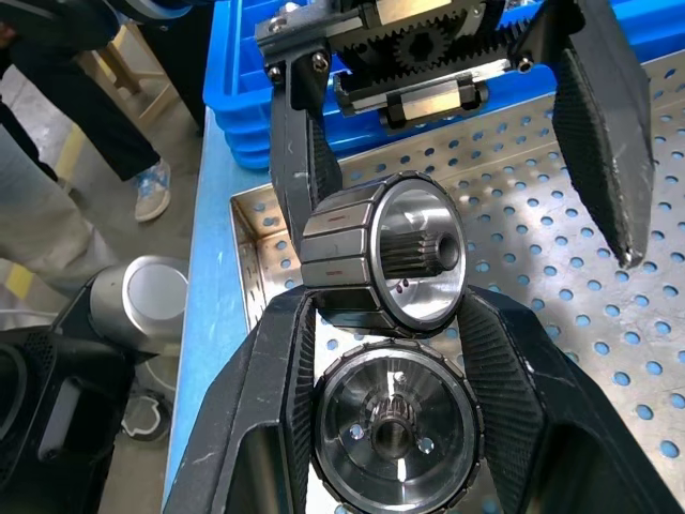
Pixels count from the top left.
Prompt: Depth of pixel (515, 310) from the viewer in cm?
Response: 8.0

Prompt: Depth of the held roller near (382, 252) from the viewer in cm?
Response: 8.5

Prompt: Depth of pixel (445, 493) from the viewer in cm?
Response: 7.6

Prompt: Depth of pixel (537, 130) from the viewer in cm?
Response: 23.9

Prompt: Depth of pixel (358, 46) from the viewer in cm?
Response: 12.2

